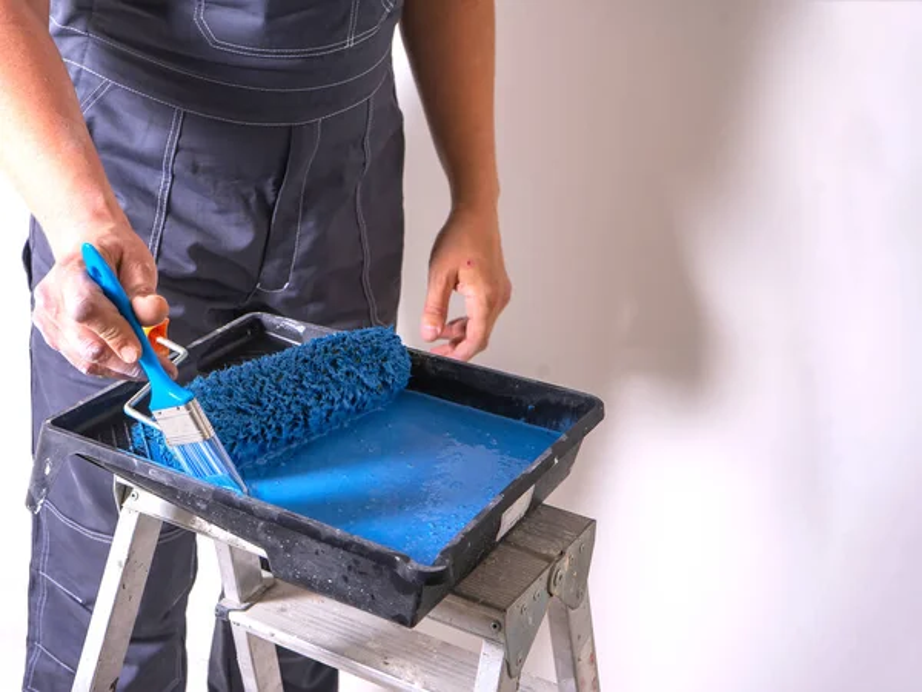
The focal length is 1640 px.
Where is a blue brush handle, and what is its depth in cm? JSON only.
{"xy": [148, 355], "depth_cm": 116.0}
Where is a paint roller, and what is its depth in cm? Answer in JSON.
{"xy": [294, 395], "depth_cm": 127.0}
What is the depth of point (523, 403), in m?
1.323
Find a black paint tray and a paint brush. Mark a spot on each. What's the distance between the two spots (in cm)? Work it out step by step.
Black paint tray: pixel (305, 535), depth ≈ 110.3 cm
Paint brush: pixel (171, 394), depth ≈ 115.5 cm
Gap in the image plane ≈ 13.7 cm
Depth gap = 115.5 - 110.3 = 5.2 cm
Total distance = sqrt(gap in the image plane^2 + depth gap^2) = sqrt(13.7^2 + 5.2^2) = 14.7 cm
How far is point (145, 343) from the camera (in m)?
1.156
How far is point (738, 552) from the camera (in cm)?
177.2
